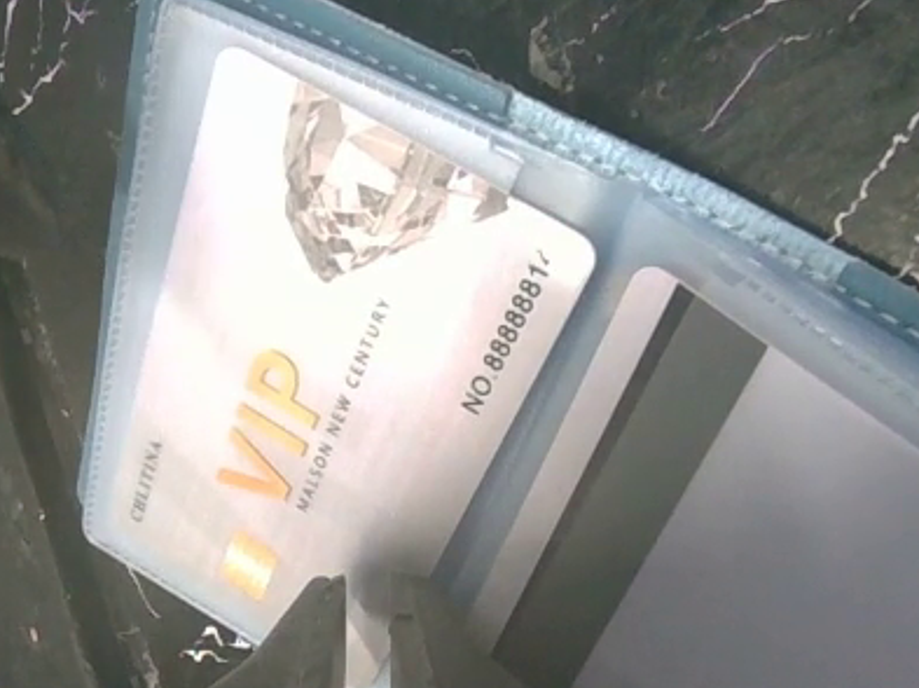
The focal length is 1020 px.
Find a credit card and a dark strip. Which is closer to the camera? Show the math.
Credit card: pixel (375, 281), depth: about 13.4 cm
Dark strip: pixel (698, 363), depth: about 11.1 cm
Depths: 11.1 < 13.4
Answer: dark strip
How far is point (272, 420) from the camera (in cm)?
15.4
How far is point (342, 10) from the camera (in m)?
0.134
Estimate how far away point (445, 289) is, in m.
0.127
